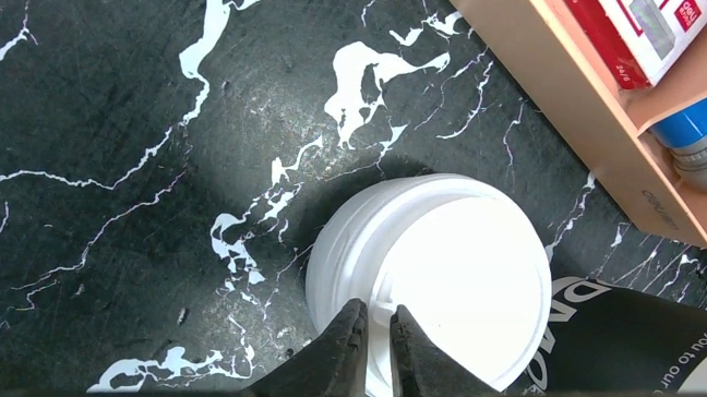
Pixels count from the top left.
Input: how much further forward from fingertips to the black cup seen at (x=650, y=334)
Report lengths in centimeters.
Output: Roughly 1 centimeter
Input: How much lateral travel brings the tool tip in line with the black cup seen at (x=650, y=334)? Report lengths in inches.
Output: 4 inches to the right
